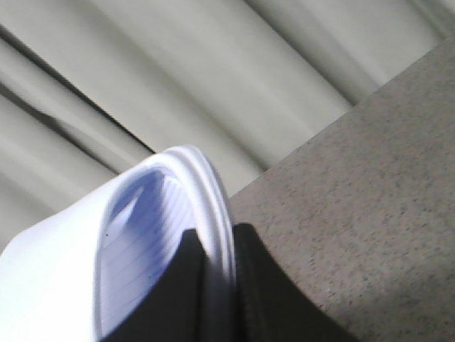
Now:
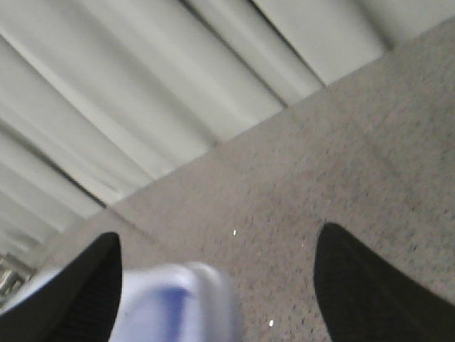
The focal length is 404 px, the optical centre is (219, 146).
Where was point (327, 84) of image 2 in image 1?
hidden
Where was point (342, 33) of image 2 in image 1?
[223, 159]
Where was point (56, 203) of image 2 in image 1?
out of view
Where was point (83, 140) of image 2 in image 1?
out of view
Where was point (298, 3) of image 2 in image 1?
[182, 138]
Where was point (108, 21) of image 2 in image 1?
[5, 166]
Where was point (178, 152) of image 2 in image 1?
hidden
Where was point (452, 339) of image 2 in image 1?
on the gripper
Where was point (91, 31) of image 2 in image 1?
out of view
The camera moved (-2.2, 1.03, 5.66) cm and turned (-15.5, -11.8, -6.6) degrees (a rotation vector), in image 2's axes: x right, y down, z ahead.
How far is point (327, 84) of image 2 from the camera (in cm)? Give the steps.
In image 1: hidden, so can't triangulate
Estimated depth ≈ 58.9 cm
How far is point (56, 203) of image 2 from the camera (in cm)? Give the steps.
In image 1: out of view, so can't triangulate
Estimated depth ≈ 108.6 cm
